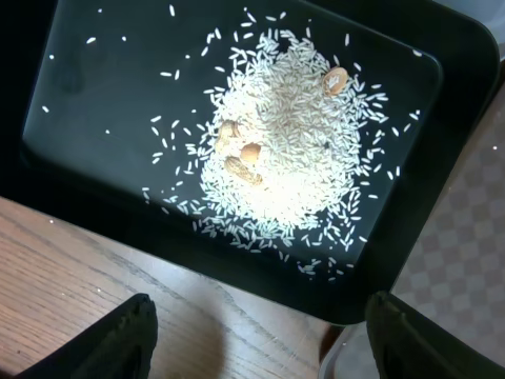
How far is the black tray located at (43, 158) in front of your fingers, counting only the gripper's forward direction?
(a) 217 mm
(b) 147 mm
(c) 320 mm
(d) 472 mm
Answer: b
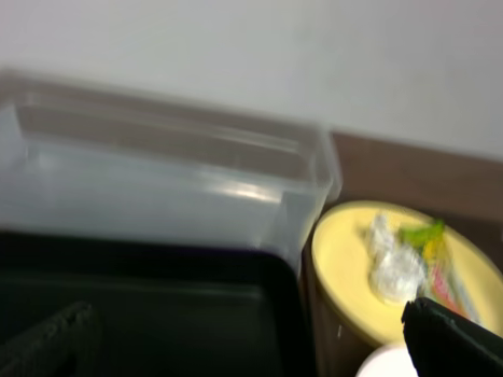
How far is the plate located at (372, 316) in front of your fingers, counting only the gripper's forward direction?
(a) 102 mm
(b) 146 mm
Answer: b
